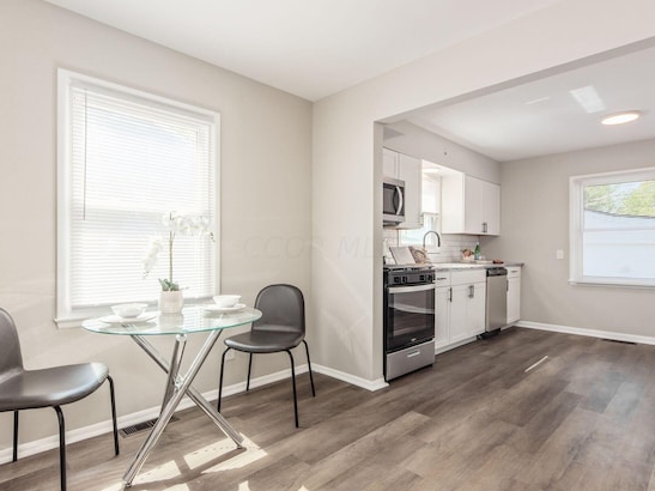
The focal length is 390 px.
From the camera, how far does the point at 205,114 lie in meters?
2.95

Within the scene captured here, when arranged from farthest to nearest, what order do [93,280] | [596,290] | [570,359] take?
[596,290] → [570,359] → [93,280]

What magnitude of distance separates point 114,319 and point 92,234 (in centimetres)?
70

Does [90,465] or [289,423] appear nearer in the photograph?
[90,465]

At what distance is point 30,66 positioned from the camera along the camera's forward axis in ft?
7.07

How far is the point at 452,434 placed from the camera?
96.7 inches

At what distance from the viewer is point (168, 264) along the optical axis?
9.03 ft

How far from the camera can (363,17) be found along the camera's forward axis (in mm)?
2414

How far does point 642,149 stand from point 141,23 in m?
5.73

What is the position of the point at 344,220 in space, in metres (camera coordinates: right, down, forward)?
(0.15, -0.22, 3.46)

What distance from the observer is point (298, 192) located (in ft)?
11.9

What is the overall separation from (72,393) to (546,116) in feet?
15.1

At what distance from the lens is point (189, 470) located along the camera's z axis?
6.58 ft

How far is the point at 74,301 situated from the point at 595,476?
3.02 metres

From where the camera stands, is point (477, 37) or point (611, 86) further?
point (611, 86)

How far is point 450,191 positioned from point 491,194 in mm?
1008

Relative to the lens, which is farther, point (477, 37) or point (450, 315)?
point (450, 315)

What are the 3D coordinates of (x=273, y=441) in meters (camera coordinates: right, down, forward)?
(-0.32, 1.17, 2.32)

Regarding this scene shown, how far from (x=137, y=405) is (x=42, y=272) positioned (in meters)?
1.05

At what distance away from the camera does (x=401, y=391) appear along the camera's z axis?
318 centimetres

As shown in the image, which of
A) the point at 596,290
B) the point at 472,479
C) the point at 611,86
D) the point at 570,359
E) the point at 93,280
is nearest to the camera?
the point at 472,479

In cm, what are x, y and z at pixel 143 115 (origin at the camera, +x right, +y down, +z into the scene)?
(-125, -88, 262)

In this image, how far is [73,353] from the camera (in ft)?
7.56
